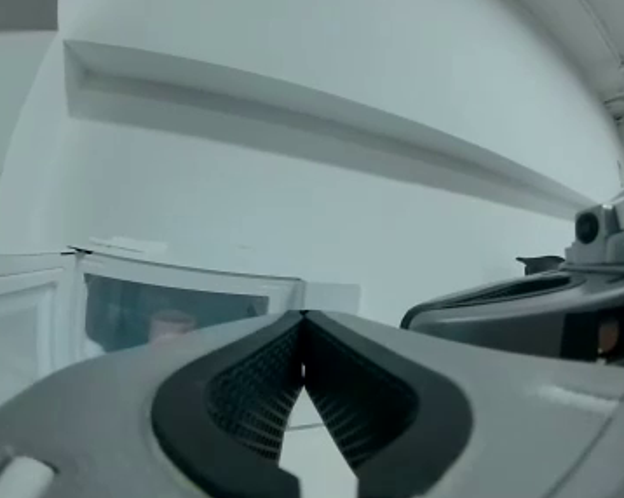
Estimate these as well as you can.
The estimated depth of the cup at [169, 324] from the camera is 434 mm.
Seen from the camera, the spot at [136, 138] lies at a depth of 611 mm.
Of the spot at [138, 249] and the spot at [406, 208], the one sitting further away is the spot at [406, 208].
